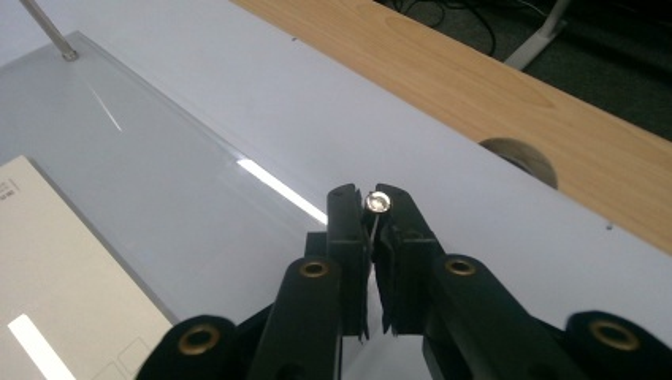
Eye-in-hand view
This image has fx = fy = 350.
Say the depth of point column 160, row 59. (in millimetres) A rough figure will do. 207 mm.
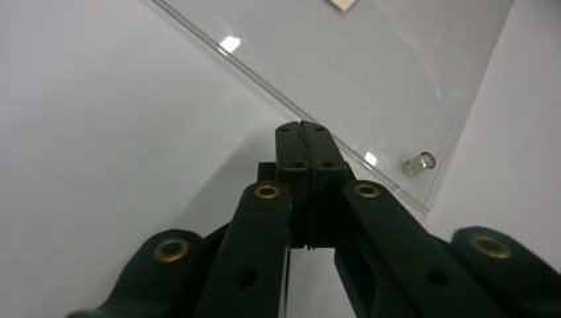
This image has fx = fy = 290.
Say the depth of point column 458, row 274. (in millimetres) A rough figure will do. 52 mm.
